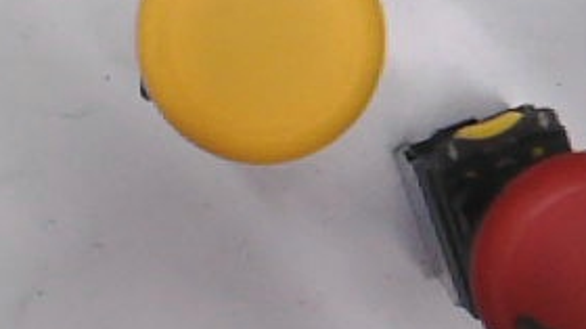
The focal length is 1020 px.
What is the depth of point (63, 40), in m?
0.227
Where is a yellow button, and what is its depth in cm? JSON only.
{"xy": [260, 19], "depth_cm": 15.5}
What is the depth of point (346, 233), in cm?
23.5
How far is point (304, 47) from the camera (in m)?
0.155
